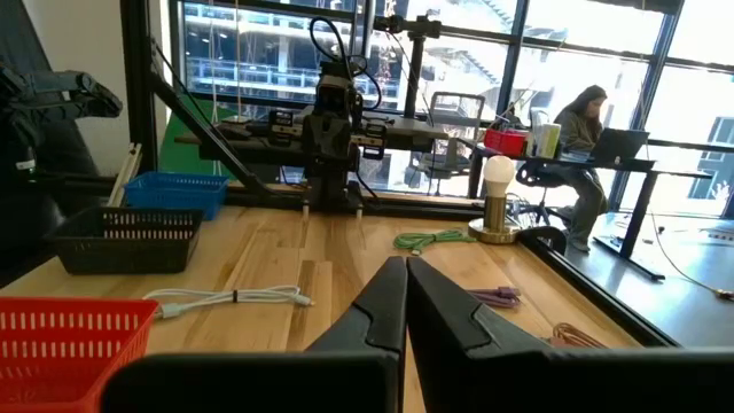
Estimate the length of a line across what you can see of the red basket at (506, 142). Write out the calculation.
Real span ≈ 27.0 cm
Edge pixels: (484, 139), (523, 145)
Apparent span = √((523 - 484)² + (145 - 139)²) = 39 px
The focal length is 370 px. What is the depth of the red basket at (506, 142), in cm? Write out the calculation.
Distance from the camera = focal length · real span / apparent span = 370 · 27.0 / 39 = 256.2 cm
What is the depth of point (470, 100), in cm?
309.4
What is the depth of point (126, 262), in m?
0.446
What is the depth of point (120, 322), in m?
0.313
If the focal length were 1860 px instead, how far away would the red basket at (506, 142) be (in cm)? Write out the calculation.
Distance from the camera = focal length · real span / apparent span = 1860 · 27.0 / 39 = 1287.7 cm
